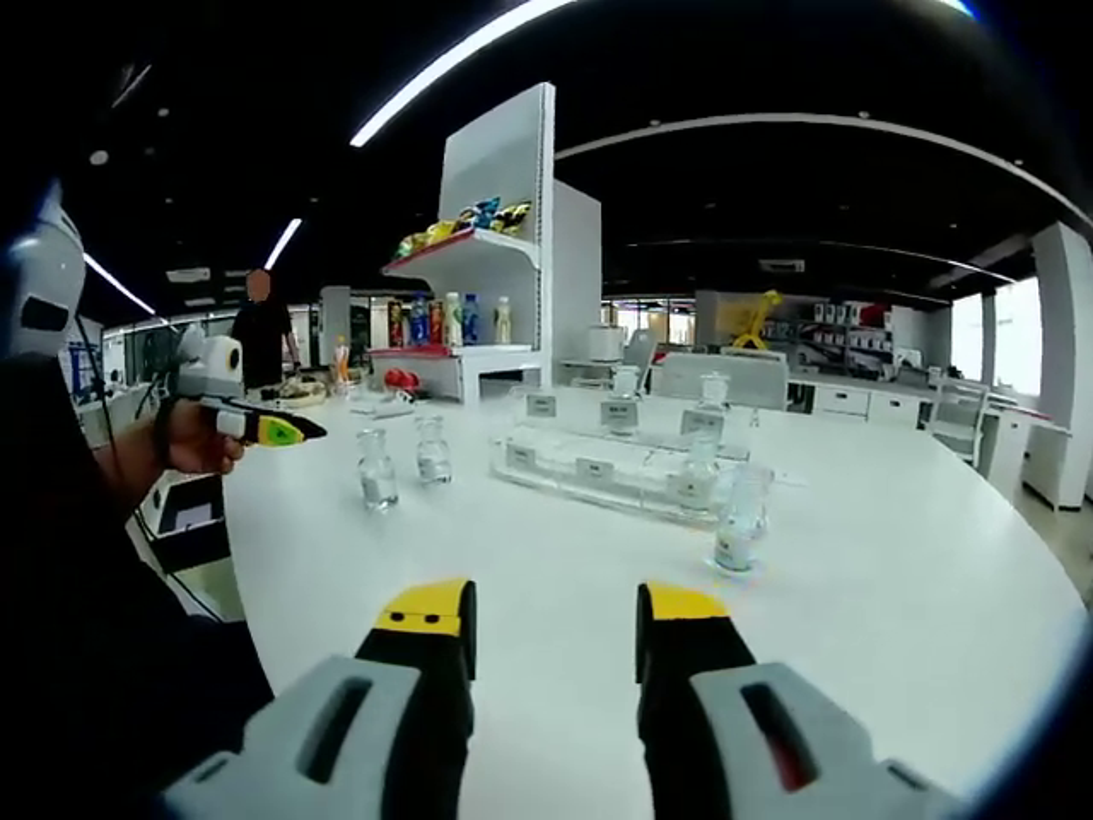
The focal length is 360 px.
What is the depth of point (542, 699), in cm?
15.4
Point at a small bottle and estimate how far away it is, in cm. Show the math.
Position in the image: (434, 456)
Edge pixels: (427, 417), (436, 482)
Size in the image = √((436 - 427)² + (482 - 417)²) = 66 px
Physical size ≈ 8.6 cm
Depth = focal length × physical size / size in the image = 360 × 8.6 / 66 = 46.9 cm
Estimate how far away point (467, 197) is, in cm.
139.1
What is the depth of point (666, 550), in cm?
30.9
